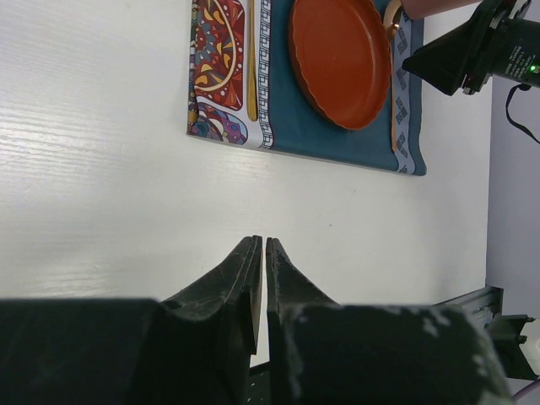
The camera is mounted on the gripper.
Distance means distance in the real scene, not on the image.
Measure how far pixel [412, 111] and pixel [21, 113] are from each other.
That's roughly 19.3 inches.
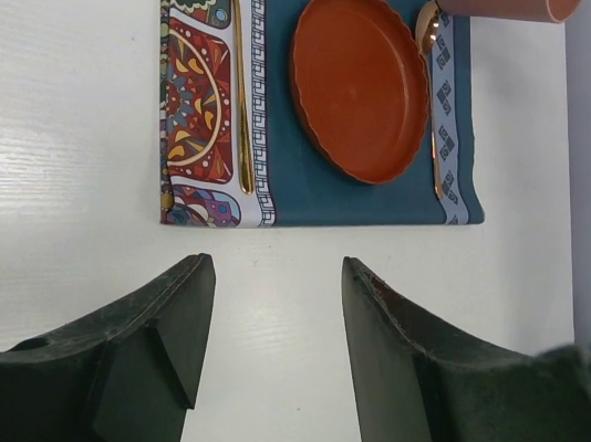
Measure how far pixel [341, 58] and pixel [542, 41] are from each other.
That's roughly 18.6 inches.
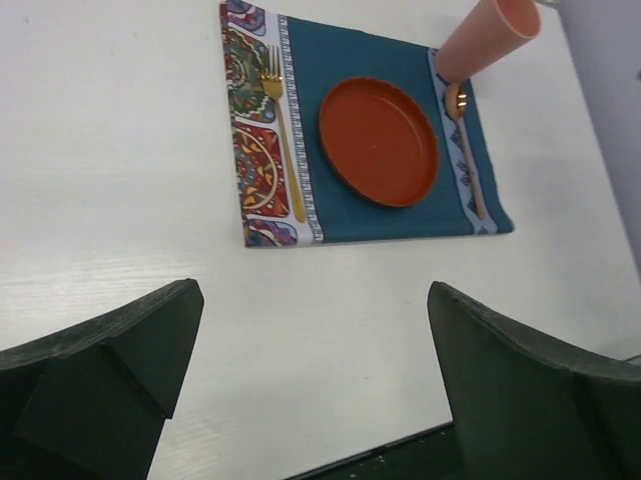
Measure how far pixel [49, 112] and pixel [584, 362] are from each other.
That's roughly 17.0 inches.
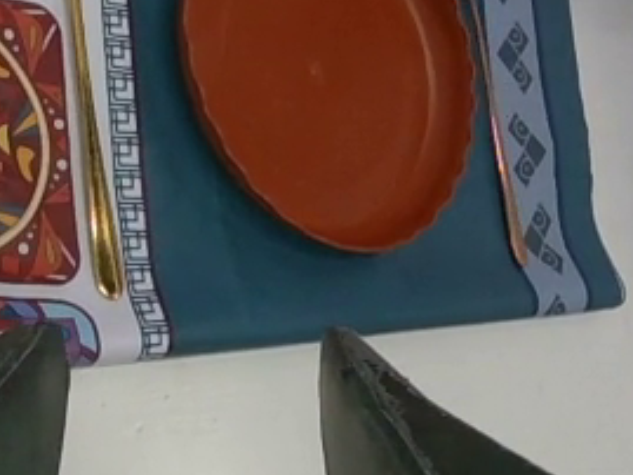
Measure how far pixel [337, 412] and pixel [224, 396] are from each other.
That's roughly 10.3 inches.
